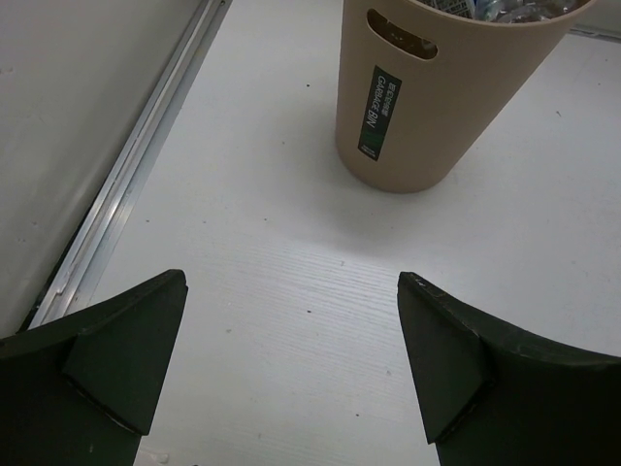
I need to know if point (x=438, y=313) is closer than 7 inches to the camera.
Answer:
yes
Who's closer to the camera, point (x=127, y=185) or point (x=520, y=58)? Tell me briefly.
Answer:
Point (x=520, y=58), it seems.
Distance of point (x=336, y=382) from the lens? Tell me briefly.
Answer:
I'd say 15.0 inches.
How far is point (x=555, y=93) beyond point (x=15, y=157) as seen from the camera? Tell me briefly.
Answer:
It's 6.1 inches deeper.
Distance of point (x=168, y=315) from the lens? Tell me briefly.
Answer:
Close to 5.2 inches.
